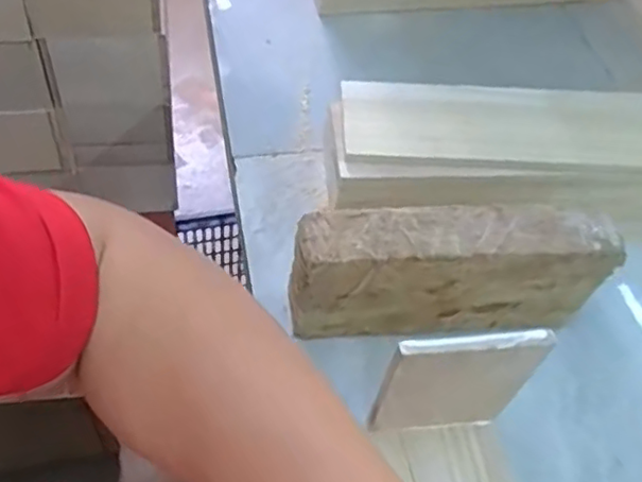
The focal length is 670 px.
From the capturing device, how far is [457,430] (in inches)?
18.41

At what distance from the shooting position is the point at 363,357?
1.634 ft

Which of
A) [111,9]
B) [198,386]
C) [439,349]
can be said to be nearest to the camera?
[198,386]

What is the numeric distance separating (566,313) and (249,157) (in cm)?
29.6

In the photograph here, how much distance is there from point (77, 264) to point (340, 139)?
34.0 centimetres

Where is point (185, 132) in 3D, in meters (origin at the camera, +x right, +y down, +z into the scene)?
(-0.335, -0.268, 1.630)

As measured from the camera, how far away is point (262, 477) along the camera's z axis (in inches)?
8.74

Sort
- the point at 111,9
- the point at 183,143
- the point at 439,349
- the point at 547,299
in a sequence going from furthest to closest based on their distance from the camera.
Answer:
the point at 183,143 > the point at 111,9 > the point at 547,299 > the point at 439,349

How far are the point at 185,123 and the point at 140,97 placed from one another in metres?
0.959

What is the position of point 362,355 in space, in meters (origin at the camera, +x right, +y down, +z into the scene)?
(0.030, 0.084, 0.499)

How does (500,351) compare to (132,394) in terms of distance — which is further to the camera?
(500,351)

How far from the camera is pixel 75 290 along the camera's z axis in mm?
240

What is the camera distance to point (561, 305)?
0.499 m

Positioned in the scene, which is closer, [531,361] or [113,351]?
[113,351]

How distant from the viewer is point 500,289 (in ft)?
1.549

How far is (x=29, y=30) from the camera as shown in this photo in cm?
63.1

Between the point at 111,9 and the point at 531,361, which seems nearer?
the point at 531,361

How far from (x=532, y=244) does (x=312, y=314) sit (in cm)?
15.1

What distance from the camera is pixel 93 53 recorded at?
660 millimetres

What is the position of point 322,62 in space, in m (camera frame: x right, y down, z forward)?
(0.000, -0.185, 0.707)

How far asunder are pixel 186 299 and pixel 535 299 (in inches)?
12.15

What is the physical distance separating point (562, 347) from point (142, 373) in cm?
37.4

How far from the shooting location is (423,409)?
1.443 feet
